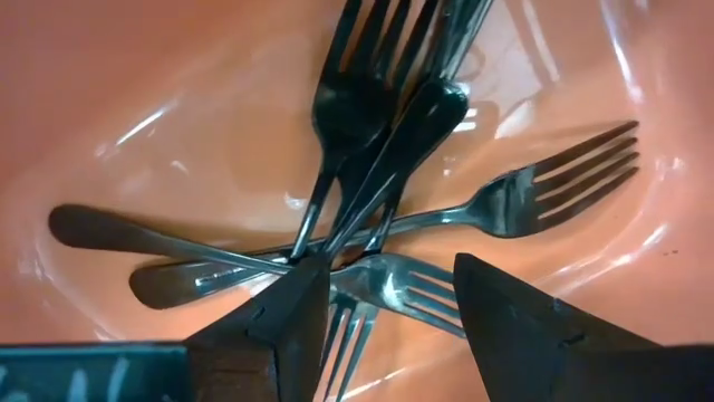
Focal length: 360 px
How much farther forward along the approach axis is the handle seen at [90, 228] than the fingertips? Report lengths in m.
~0.028 m
The handle seen at [90, 228] is the target. How far do I shift sideways and vertically to align? Report lengths in m.
Left: 0.113 m and up: 0.000 m
